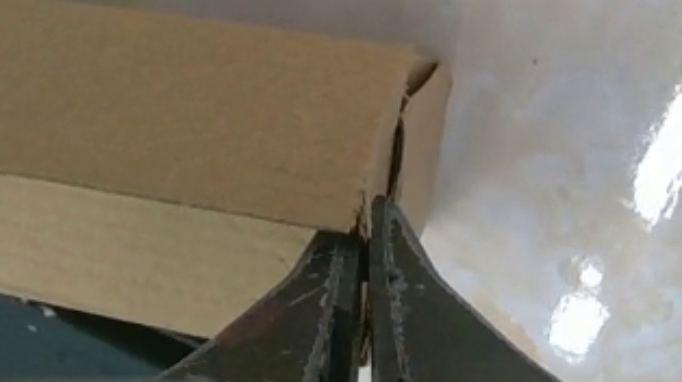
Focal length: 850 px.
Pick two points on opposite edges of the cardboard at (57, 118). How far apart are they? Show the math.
True span ≈ 6.1 cm
Endpoints: (34, 298), (73, 5)
Span in the image = sqrt((73 - 34)^2 + (298 - 5)^2) = 296 px
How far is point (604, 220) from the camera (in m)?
0.250
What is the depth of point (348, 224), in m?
0.126
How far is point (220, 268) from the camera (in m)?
0.162
